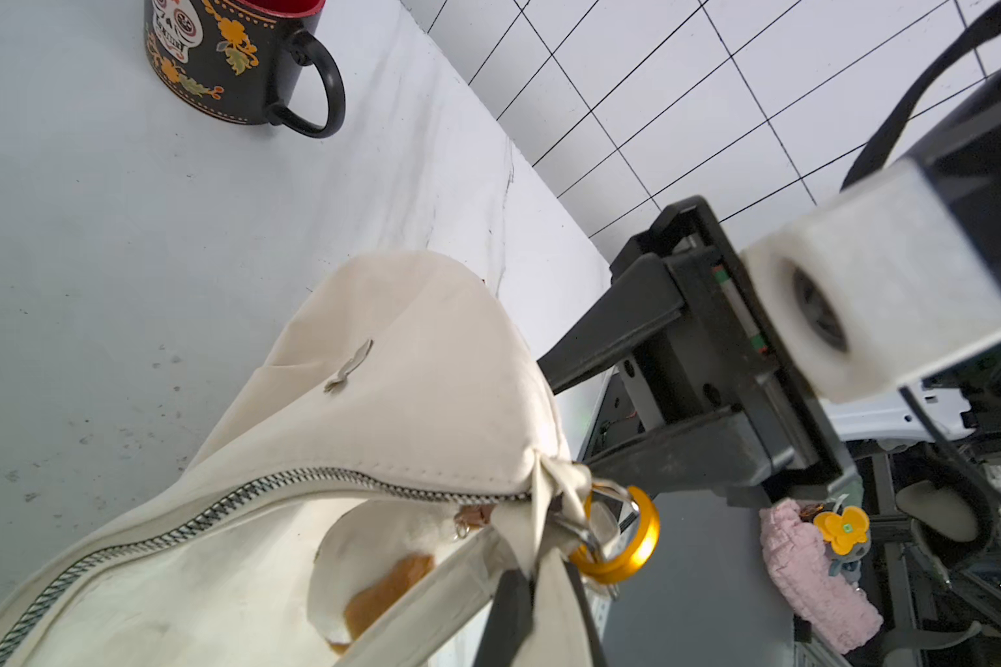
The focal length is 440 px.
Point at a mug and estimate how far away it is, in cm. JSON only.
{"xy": [232, 2], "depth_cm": 27.0}
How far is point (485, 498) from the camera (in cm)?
10.6
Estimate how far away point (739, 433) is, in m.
0.13
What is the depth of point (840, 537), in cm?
66.5
